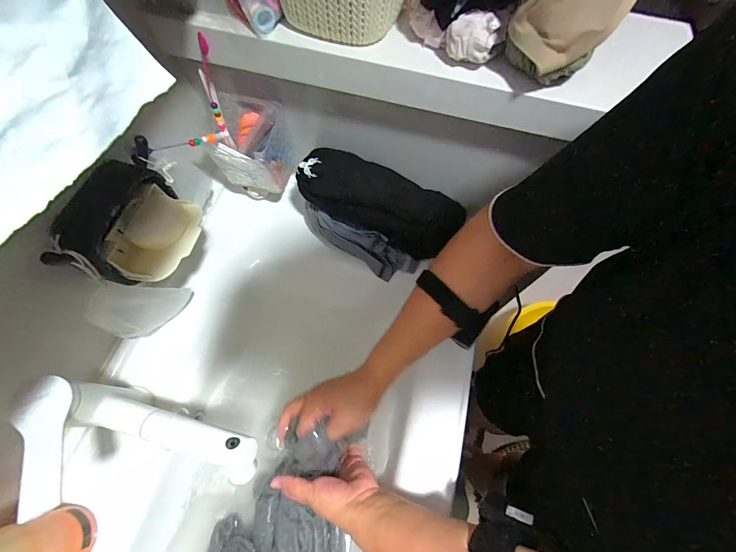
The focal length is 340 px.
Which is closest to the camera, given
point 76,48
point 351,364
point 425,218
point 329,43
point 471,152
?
point 76,48

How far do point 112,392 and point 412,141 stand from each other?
46.4 centimetres

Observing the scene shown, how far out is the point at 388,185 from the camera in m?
0.497

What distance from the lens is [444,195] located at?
20.83 inches

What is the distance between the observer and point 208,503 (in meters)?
0.468

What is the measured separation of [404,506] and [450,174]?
16.62 inches

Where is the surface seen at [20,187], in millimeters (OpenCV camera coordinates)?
(-141, -36, 137)

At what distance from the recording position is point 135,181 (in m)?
0.381

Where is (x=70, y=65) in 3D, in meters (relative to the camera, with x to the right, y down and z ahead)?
(-0.126, -0.089, 0.143)

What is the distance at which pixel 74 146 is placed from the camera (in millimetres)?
148

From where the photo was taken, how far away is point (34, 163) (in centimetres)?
13.9

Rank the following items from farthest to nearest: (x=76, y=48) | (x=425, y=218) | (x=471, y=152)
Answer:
(x=425, y=218) → (x=471, y=152) → (x=76, y=48)

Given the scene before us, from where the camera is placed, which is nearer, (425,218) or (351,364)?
(425,218)

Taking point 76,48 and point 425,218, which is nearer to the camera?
point 76,48

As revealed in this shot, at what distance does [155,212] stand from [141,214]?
1.5 centimetres

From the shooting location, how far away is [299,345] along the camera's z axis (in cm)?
57.3

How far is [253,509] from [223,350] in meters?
0.228

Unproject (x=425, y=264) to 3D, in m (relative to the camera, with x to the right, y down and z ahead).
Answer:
(0.092, -0.018, 0.537)

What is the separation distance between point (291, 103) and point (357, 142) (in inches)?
4.02

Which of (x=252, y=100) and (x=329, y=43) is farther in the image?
(x=252, y=100)

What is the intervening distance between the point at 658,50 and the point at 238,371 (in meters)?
0.735

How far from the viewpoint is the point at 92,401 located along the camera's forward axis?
0.329m

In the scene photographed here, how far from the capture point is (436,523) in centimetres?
31.6
